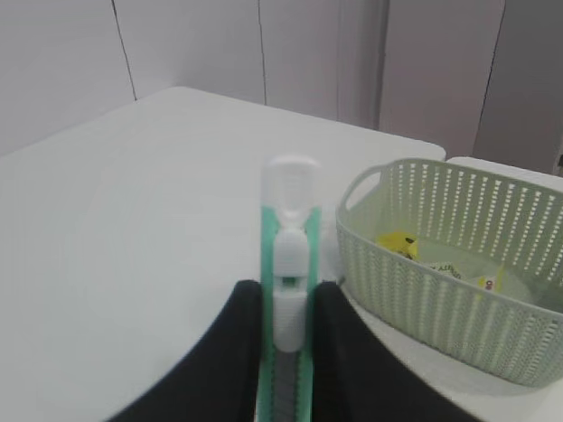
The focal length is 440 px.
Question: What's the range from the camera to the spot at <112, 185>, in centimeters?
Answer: ~63.2 centimeters

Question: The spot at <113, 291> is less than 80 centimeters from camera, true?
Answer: yes

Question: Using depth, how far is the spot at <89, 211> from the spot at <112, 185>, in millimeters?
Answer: ~64 millimeters

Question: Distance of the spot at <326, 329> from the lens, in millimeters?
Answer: ~94 millimeters

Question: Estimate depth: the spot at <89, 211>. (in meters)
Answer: ~0.580 meters

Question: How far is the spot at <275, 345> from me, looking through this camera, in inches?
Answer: ~4.4 inches

